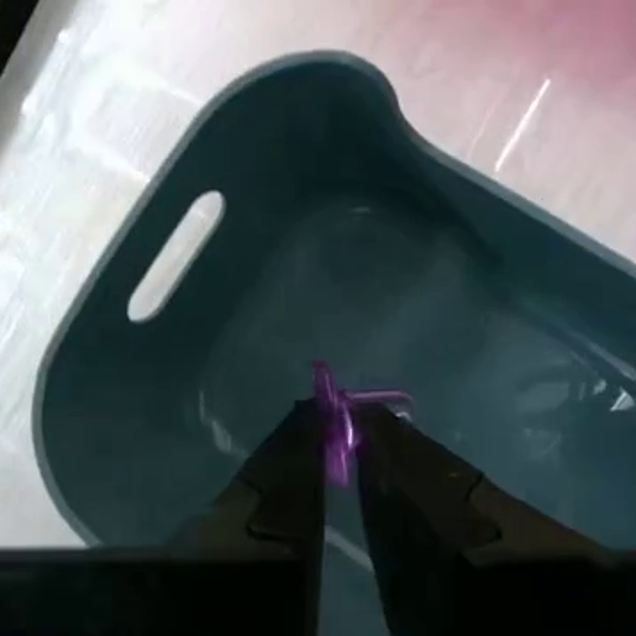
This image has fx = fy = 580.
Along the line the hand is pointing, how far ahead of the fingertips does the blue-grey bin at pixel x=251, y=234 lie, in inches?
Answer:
~1.8in
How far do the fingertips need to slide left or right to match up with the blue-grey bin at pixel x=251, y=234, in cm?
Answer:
Left: 2.0cm
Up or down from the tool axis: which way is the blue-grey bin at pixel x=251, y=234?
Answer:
Up
